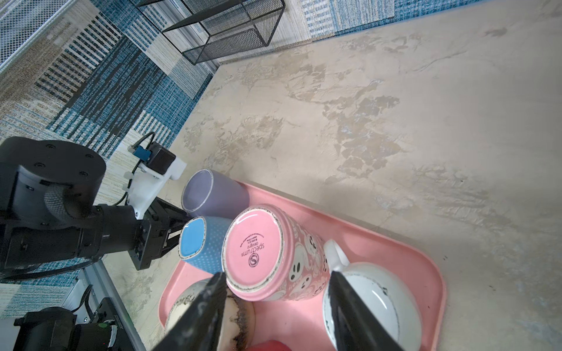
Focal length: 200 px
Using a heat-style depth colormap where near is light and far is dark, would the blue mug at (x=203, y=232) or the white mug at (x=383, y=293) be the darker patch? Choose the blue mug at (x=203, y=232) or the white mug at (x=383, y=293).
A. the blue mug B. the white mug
A

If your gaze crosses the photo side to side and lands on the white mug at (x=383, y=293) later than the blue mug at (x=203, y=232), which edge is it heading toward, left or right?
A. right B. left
A

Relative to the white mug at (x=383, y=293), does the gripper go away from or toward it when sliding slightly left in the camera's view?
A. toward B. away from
B

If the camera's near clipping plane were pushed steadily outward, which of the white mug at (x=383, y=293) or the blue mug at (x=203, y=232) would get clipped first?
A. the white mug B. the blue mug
A

